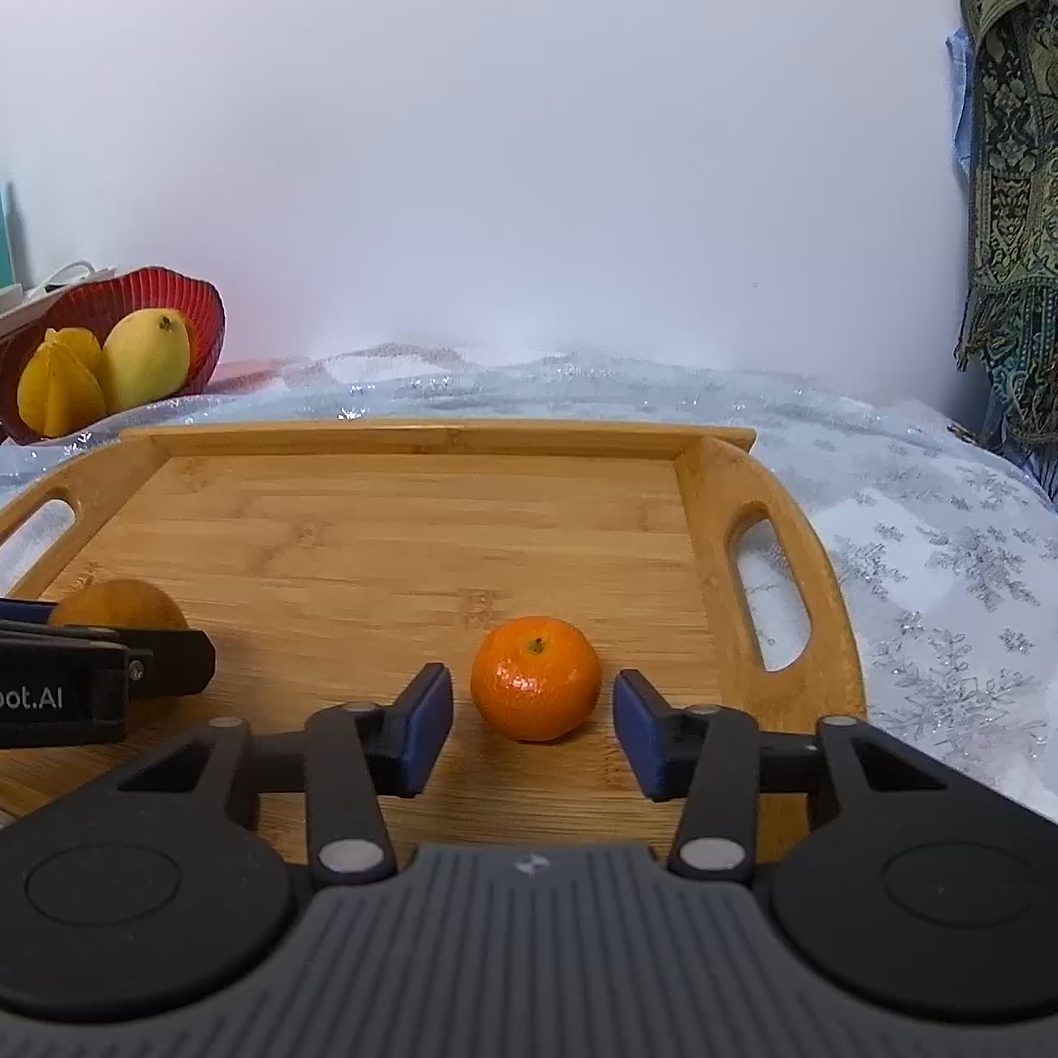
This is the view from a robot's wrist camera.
Grasp planning: width of the tangerine at (534, 683)?
[A] 3.7 cm [B] 6.0 cm
Answer:
A
How far from the camera would you say the pale snowflake-patterned cover is?
[A] 69.3 cm [B] 20.7 cm [C] 11.3 cm [D] 37.9 cm
Answer:
B
